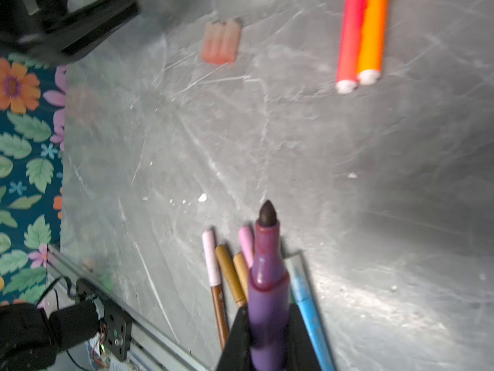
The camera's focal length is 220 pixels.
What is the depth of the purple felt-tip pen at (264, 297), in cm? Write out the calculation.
Real span: about 1.3 cm
Endpoints: (248, 297), (289, 297)
Span in pixels = 289 - 248 = 41 px
Depth = focal length * real span / span in pixels = 220 * 1.3 / 41 = 7.0 cm
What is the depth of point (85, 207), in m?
0.460
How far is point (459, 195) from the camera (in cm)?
14.6
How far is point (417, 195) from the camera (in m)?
0.158
